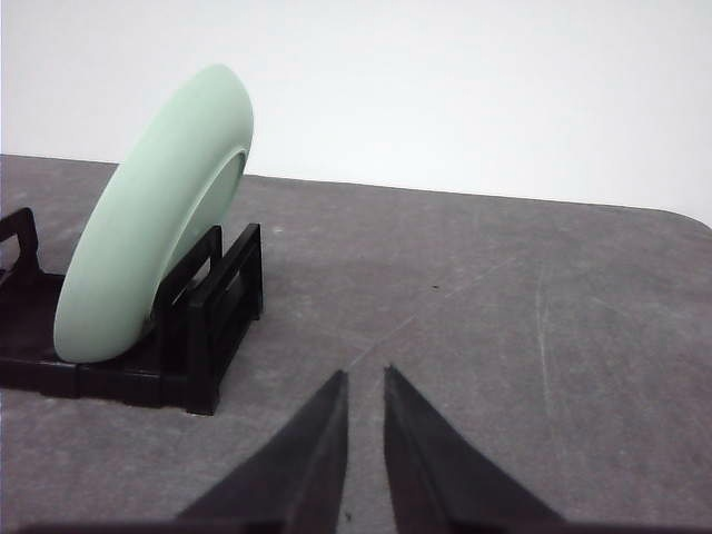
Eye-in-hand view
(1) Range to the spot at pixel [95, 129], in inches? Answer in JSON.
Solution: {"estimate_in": 28.5}
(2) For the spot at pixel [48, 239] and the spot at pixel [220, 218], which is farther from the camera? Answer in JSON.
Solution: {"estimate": "spot at pixel [48, 239]"}
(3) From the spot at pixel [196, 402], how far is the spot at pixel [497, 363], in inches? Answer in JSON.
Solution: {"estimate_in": 8.3}
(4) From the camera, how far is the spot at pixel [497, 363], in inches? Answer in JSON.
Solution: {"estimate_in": 14.5}
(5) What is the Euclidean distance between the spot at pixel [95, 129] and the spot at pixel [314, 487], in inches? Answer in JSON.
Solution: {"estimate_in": 30.8}
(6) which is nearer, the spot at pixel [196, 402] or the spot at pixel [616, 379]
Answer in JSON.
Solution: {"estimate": "spot at pixel [196, 402]"}
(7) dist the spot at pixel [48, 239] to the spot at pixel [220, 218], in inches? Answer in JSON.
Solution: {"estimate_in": 10.2}
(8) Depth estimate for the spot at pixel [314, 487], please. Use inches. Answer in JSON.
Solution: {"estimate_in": 3.1}
